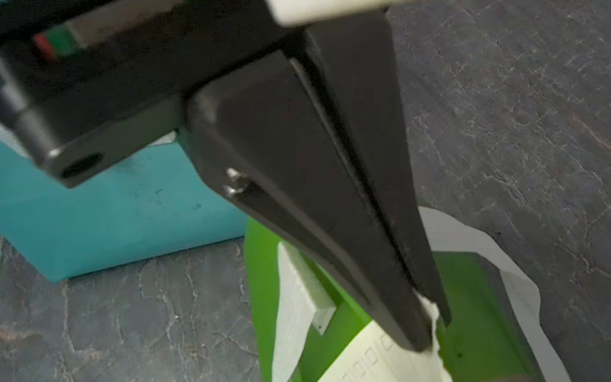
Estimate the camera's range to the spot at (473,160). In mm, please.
398 mm
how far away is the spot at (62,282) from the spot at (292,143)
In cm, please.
42.3 cm
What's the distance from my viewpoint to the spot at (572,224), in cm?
34.3 cm
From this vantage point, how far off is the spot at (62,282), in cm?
47.0 cm
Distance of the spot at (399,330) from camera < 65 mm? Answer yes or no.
No
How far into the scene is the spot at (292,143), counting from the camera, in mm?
100 mm
